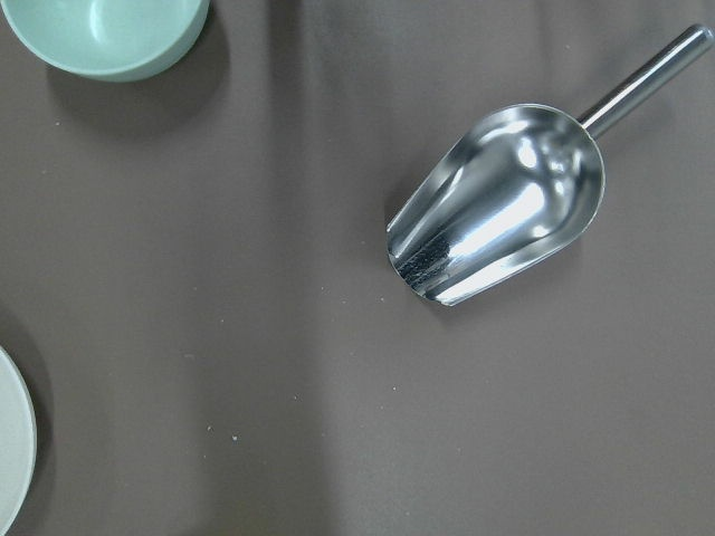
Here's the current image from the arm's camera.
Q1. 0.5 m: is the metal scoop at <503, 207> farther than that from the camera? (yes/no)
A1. no

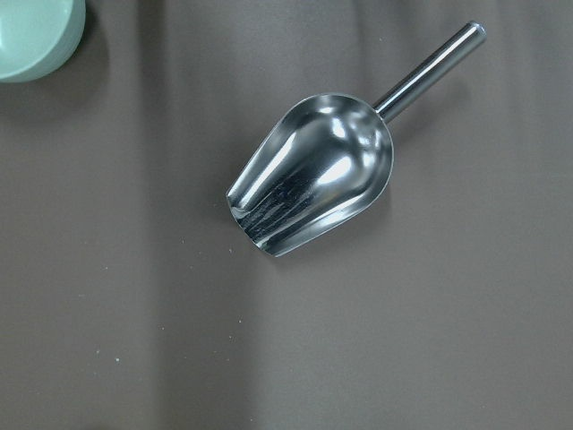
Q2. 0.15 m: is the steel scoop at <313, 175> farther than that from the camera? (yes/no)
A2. yes

